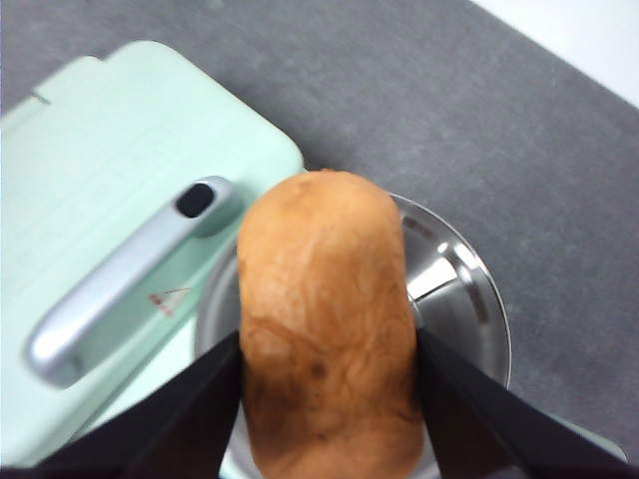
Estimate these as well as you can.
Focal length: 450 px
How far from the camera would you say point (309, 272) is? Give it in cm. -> 10.7 centimeters
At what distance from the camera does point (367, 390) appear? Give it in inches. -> 4.3 inches
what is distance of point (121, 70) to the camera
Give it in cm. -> 31.3 centimeters
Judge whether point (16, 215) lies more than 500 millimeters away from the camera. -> no
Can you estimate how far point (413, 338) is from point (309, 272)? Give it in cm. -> 3.4 centimeters
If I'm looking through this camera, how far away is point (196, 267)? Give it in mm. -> 271 millimeters
